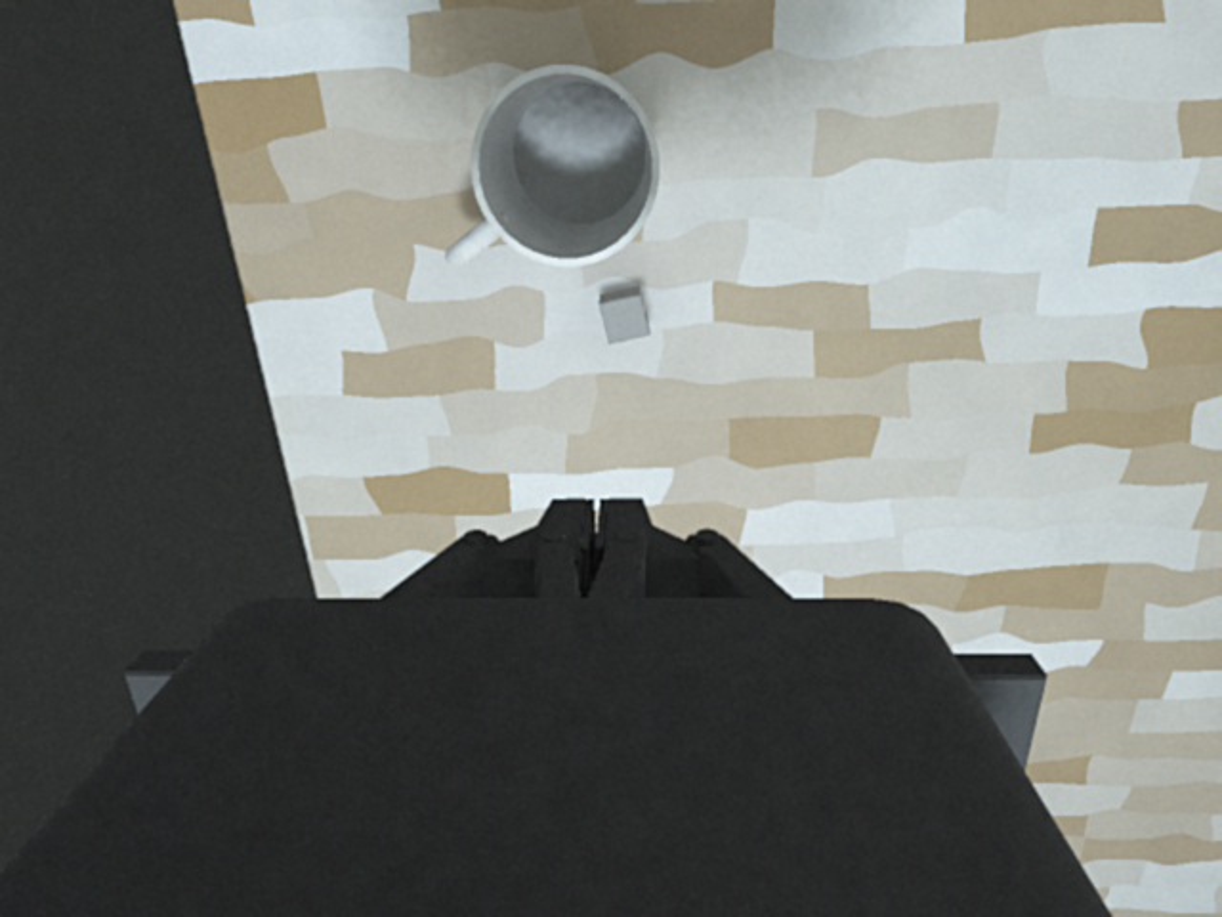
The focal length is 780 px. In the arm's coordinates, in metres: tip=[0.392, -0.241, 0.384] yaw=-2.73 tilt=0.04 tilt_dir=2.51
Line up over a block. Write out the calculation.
Block: pixel (625, 314)
Going straight down, the gripper lands at: (614, 280)
Offset right in the picture ≈ 0.006 m
Offset up in the picture ≈ -0.014 m
Picture right, in the arm's axes = (cos(yaw), sin(yaw)) = (cos(-2.73), sin(-2.73)) = (-0.916, -0.400)
Picture up, in the arm's axes = (-sin(yaw), cos(yaw)) = (0.400, -0.916)
Move = offset right × picture right + offset up × picture up = 0.006 × (-0.916, -0.400) + (-0.014) × (0.400, -0.916) = (-0.011, 0.010) m
Target = tip + move = (0.392, -0.241) + (-0.011, 0.010) = (0.381, -0.231) m
Distance to move = √((-0.011)² + 0.010²) = 0.015 m
Already lined up (within 0.02 m)? 0.015 < 0.02, so yes
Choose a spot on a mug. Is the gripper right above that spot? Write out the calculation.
Mug: pixel (562, 169)
Going straight down, the gripper lands at: (614, 280)
Offset right in the picture ≈ -0.026 m
Offset up in the picture ≈ 0.060 m
Picture right, in the arm's axes = (cos(yaw), sin(yaw)) = (cos(-2.73), sin(-2.73)) = (-0.916, -0.400)
Picture up, in the arm's axes = (-sin(yaw), cos(yaw)) = (0.400, -0.916)
Move = offset right × picture right + offset up × picture up = -0.026 × (-0.916, -0.400) + 0.060 × (0.400, -0.916) = (0.048, -0.045) m
Target = tip + move = (0.392, -0.241) + (0.048, -0.045) = (0.440, -0.286) m
Distance to move = √(0.048² + (-0.045)²) = 0.066 m
Lined up (within 0.02 m)? 0.066 ≥ 0.02, so no
